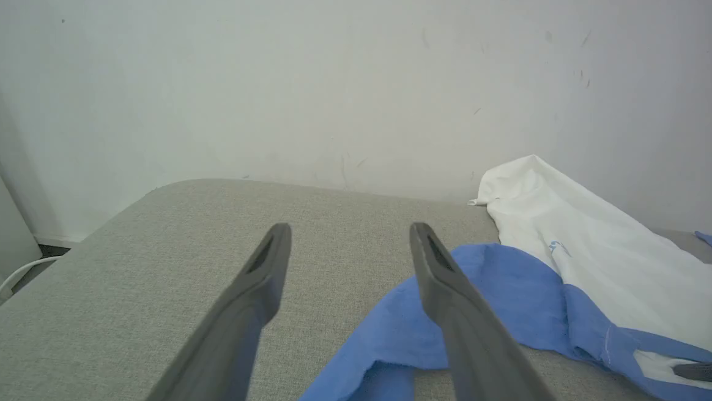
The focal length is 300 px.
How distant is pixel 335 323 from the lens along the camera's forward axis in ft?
0.82

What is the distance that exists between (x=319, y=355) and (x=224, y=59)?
51.9 centimetres

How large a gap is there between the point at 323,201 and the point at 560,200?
0.35 meters

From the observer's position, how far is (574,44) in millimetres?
471

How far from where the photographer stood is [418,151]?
591mm

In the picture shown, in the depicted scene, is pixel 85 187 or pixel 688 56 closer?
pixel 688 56

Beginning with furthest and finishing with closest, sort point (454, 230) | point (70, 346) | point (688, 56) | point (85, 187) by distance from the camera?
point (85, 187)
point (688, 56)
point (454, 230)
point (70, 346)

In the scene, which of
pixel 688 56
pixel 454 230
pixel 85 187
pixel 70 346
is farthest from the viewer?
pixel 85 187

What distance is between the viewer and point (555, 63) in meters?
0.49

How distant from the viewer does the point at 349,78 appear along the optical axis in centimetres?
53.0

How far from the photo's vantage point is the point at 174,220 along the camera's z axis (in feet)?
1.23

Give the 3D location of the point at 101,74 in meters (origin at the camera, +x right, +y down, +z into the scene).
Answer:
(-0.489, -0.241, 0.556)

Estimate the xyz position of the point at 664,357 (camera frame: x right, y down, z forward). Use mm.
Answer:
(256, 131, 236)

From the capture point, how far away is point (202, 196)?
436 millimetres

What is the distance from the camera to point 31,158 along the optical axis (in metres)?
0.67

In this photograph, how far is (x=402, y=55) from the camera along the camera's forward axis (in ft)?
1.65

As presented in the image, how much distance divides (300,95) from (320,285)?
0.39m

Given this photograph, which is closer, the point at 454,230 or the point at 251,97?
the point at 454,230

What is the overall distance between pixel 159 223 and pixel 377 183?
393 mm

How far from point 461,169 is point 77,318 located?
0.59 m

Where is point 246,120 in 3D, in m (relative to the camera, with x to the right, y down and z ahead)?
(-0.215, -0.155, 0.585)

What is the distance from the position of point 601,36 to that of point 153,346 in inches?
27.83

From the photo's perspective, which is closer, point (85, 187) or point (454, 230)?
point (454, 230)
